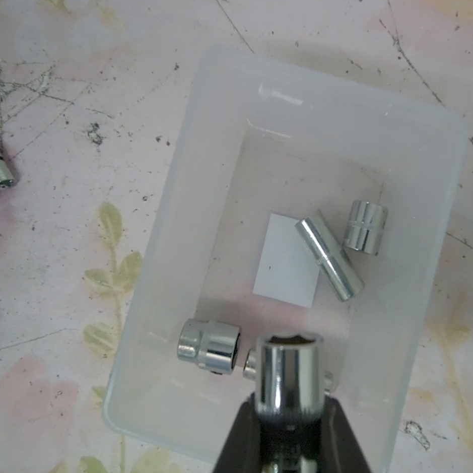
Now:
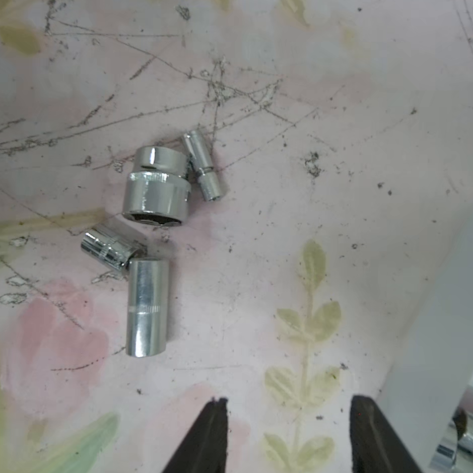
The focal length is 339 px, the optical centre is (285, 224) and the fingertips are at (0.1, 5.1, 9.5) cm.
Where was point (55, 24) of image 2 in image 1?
out of view
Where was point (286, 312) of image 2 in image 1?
[94, 272]
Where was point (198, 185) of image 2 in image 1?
out of view
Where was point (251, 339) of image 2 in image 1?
[65, 304]
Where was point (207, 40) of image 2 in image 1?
out of view
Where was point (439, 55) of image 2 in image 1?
[190, 13]
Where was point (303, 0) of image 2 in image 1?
out of view
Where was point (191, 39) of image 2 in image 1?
out of view
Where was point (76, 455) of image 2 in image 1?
out of view
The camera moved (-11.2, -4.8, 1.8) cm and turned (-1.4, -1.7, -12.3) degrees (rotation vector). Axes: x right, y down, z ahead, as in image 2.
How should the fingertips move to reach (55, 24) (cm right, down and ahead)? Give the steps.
Same point in image 1: out of view, so can't triangulate
Depth by eye ~ 19.7 cm
Right of the camera ~ -13.4 cm
Down from the camera ~ -10.9 cm
From the fingertips = (right, down, depth) - fingertips = (-13.4, -10.9, 19.7) - (0.1, 5.1, 9.5) = (-13.5, -16.0, 10.2) cm
Between the fingers? no
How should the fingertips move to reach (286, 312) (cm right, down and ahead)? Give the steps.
Same point in image 1: (94, 272)
Lens distortion: small
With the camera's turn undone = (94, 272) rotated by (1.4, 1.7, 12.3) degrees = (102, 223)
Disparity in x = 102 - 286 = -184 px
Pixels from centre = 102 - 285 = -183 px
Depth = (focal length * move right - pixels from centre * move ahead) / disparity = (339 * (-11.2) - (-183) * 1.8) / (-184) = (-3796.8 - (-329.4)) / (-184) = -3467.4 / (-184) = 18.8 cm
Right of the camera ~ 0.1 cm
Down from the camera ~ 4.6 cm
From the fingertips = (right, down, depth) - fingertips = (0.1, 4.6, 18.8) - (0.1, 5.1, 9.5) = (0.0, -0.5, 9.3) cm
Between the fingers? no
